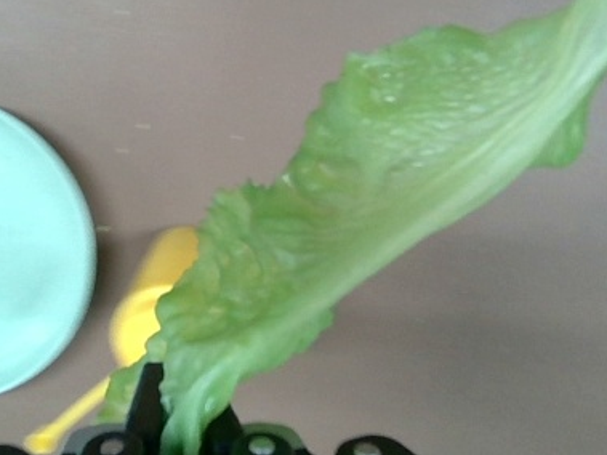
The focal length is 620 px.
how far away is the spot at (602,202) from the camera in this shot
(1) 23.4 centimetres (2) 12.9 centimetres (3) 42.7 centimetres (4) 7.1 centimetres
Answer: 3
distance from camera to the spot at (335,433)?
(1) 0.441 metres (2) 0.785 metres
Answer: 1
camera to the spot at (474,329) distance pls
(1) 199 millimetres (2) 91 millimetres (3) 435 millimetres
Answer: 3
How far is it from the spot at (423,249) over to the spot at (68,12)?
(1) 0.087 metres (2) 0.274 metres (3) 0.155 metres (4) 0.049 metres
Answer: 2
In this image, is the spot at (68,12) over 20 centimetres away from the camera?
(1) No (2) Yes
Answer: 2
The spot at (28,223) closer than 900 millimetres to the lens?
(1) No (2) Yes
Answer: 2
